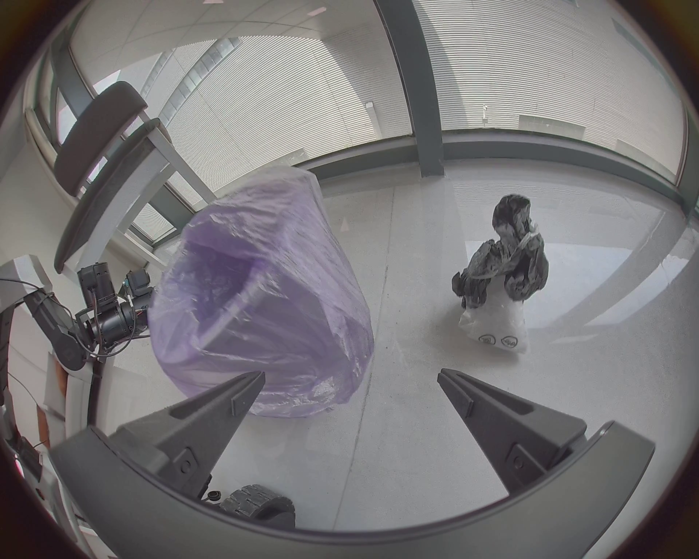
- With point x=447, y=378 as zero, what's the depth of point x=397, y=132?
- about 0.428 m
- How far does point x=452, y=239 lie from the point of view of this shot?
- about 0.344 m
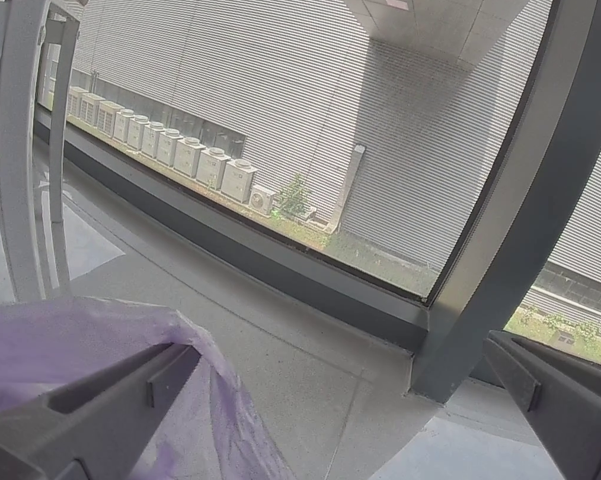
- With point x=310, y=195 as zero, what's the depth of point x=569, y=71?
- about -0.350 m
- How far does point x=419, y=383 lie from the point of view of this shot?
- about 0.442 m
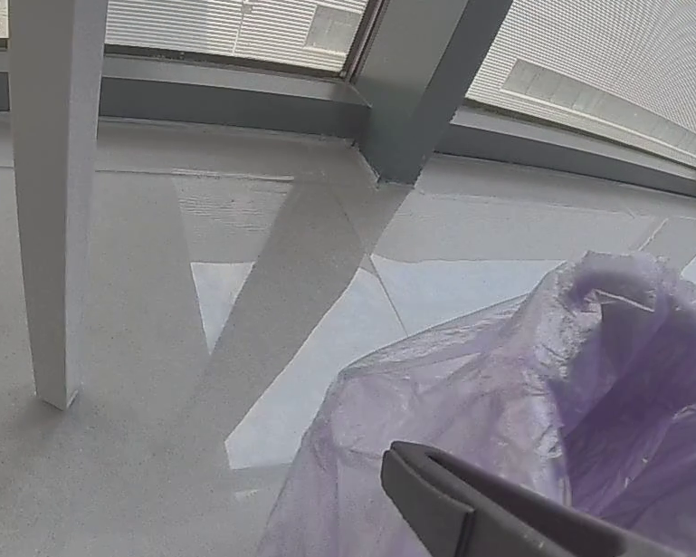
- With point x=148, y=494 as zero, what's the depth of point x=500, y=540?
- about -0.206 m
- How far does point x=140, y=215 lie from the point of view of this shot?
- about 0.427 m
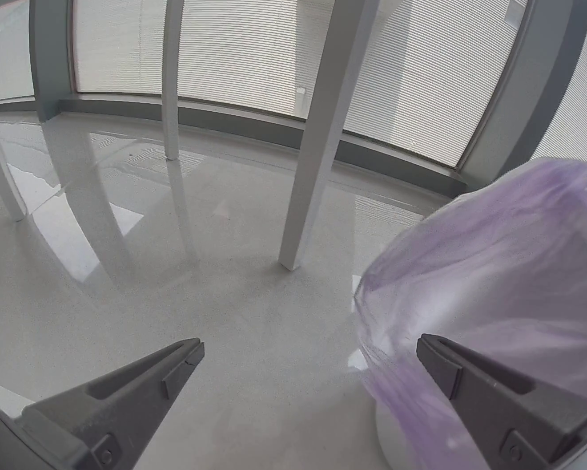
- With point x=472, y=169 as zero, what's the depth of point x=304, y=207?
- about -0.266 m
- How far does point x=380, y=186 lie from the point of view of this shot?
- about 0.532 m
